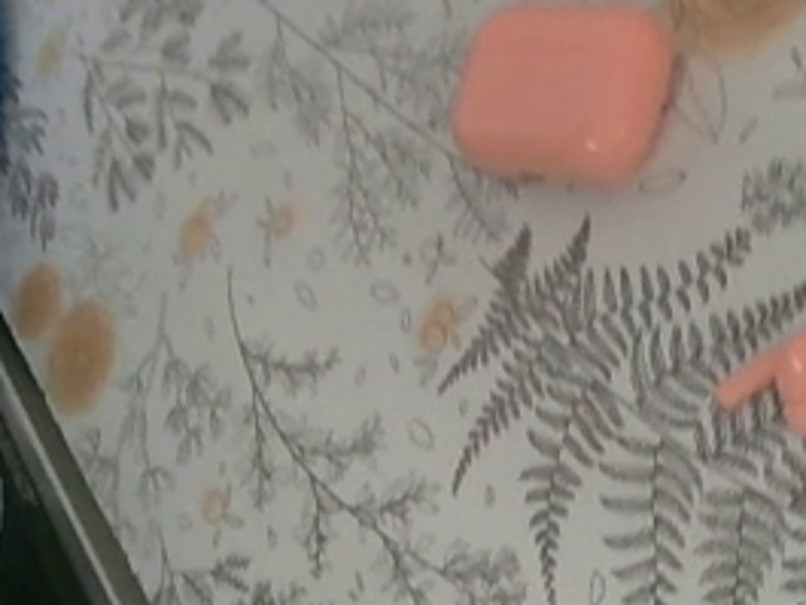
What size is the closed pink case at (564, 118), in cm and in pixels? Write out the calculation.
True size ≈ 4.4 cm
Edge pixels: (564, 4), (564, 180)
Apparent size = 180 - 4 = 176 px
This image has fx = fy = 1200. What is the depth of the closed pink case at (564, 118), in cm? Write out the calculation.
Distance from the camera = focal length · true size / apparent size = 1200 · 4.4 / 176 = 30.0 cm
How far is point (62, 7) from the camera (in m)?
0.476
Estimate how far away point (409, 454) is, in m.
0.323
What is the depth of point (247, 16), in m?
0.405
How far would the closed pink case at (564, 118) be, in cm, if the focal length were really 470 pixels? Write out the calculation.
Distance from the camera = focal length · true size / apparent size = 470 · 4.4 / 176 = 11.8 cm
